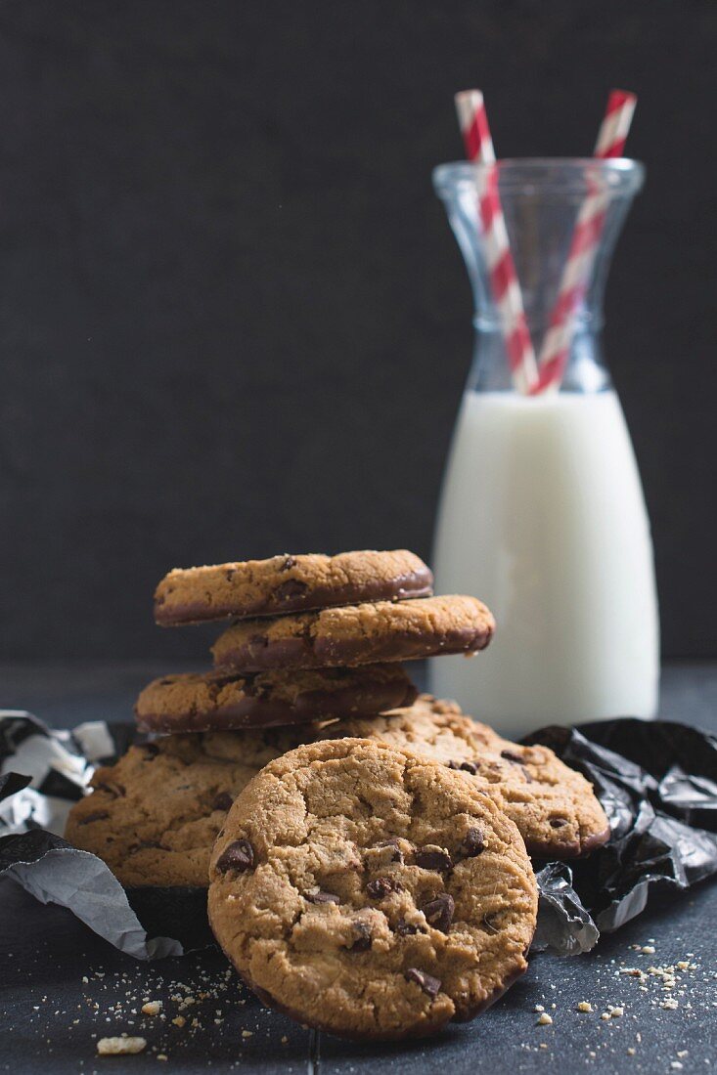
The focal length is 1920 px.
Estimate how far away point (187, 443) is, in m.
0.733
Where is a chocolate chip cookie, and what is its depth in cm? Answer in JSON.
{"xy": [371, 891], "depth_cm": 43.4}
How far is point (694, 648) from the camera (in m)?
0.760
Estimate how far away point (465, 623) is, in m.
0.476
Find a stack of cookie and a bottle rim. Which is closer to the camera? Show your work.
Stack of cookie: pixel (337, 795), depth ≈ 45.1 cm
Bottle rim: pixel (545, 174), depth ≈ 57.6 cm
Compare the depths: 45.1 < 57.6
Closer to the camera: stack of cookie
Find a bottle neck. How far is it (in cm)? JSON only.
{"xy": [576, 366], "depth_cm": 60.3}
